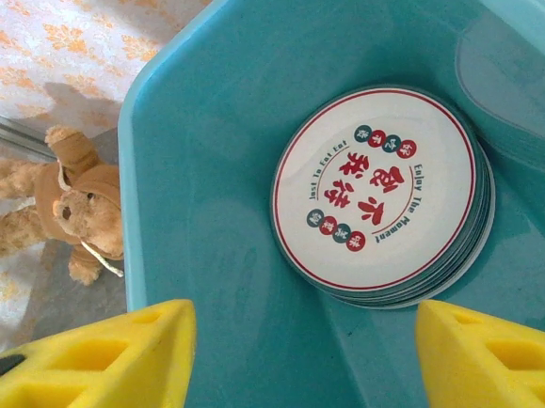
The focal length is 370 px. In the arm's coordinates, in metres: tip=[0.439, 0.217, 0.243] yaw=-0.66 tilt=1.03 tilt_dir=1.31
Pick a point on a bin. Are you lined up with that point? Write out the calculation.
Bin: pixel (217, 144)
Going straight down, the gripper lands at: (460, 340)
Gap right in the picture ~ -0.153 m
Gap up in the picture ~ 0.153 m
Picture right, in the arm's axes = (cos(yaw), sin(yaw)) = (cos(-0.66), sin(-0.66)) = (0.790, -0.613)
Picture up, in the arm's axes = (-sin(yaw), cos(yaw)) = (0.613, 0.790)
Move = gap right * picture right + gap up * picture up = -0.153 * (0.790, -0.613) + 0.153 * (0.613, 0.790) = (-0.027, 0.215) m
New position = tip + move = (0.439, 0.217) + (-0.027, 0.215) = (0.412, 0.432) m
Length of the move = sqrt((-0.027)**2 + 0.215**2) = 0.217 m
Lined up (within 0.02 m)? 0.217 >= 0.02, so no
